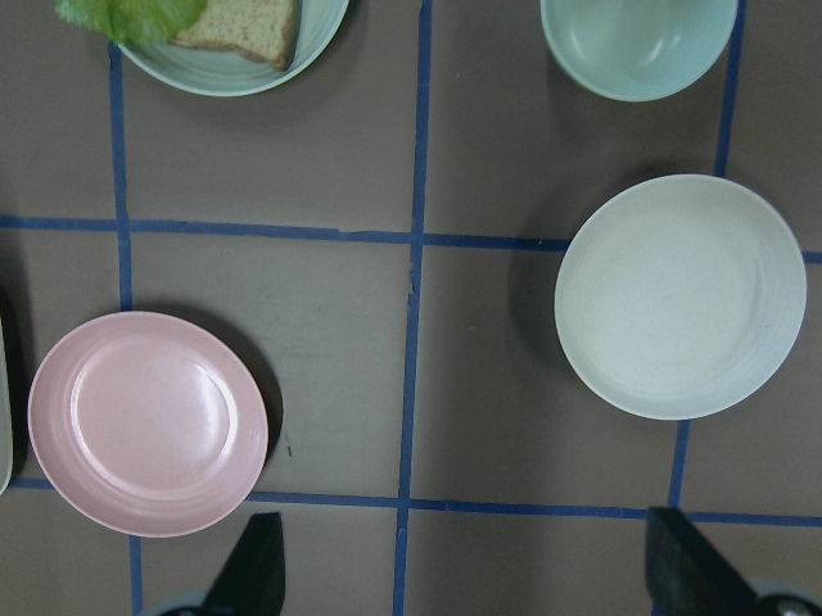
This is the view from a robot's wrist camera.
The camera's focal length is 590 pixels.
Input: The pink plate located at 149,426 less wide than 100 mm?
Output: no
